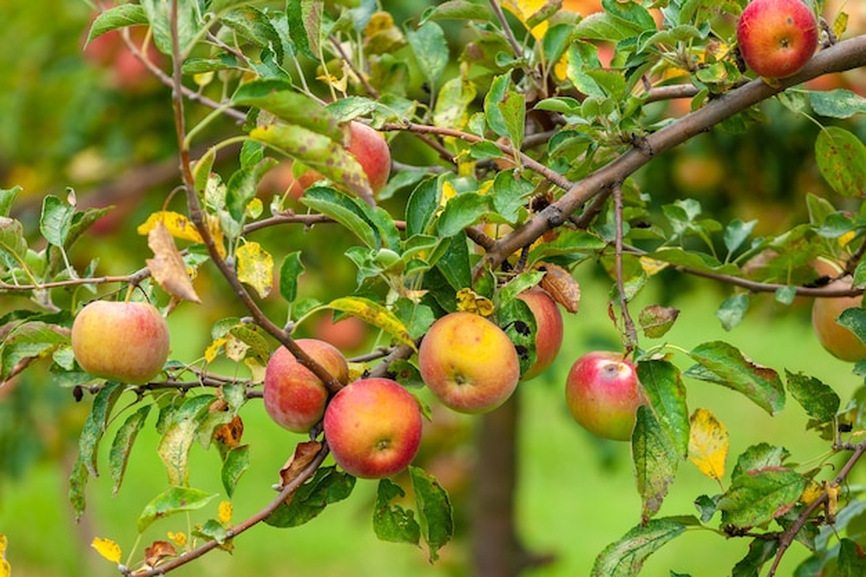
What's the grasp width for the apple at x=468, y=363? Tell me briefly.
Roughly 0.2 feet.
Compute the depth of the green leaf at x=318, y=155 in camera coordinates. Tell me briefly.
It's about 4.1 feet away.
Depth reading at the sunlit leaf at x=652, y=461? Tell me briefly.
About 4.5 feet.
